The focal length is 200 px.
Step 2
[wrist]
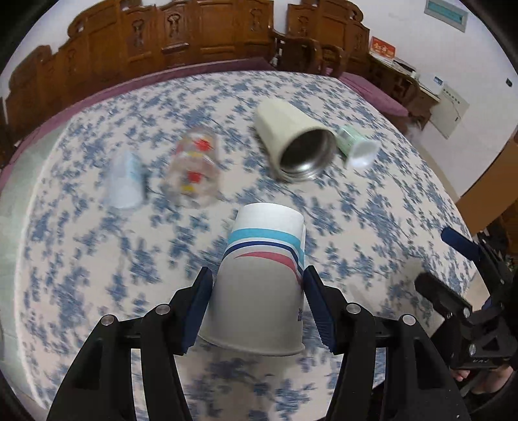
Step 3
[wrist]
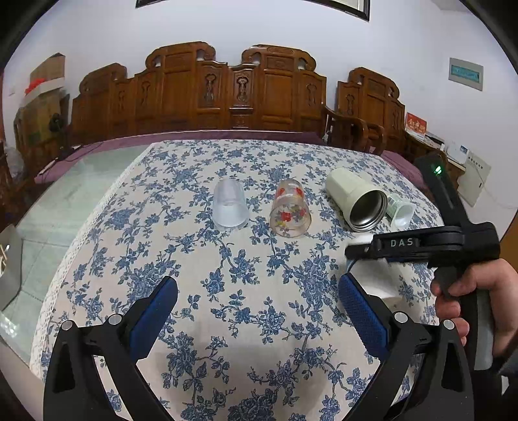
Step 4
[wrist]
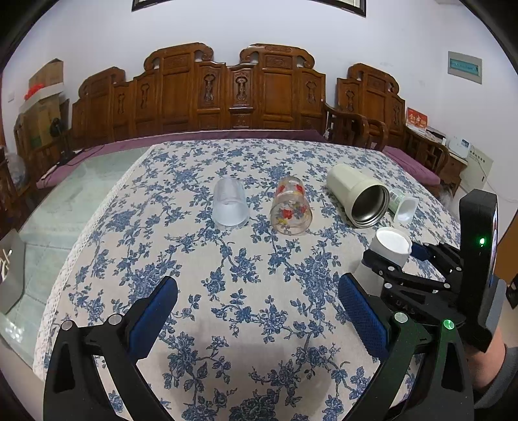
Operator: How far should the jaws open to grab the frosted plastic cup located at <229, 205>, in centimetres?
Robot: Best guess: 5.4 cm.
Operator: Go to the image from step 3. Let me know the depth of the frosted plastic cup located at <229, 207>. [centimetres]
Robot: 30.9 cm from the camera.
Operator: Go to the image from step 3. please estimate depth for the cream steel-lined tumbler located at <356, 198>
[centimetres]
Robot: 30.5 cm.
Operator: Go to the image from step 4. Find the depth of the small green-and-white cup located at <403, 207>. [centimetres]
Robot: Roughly 35.1 cm from the viewpoint.
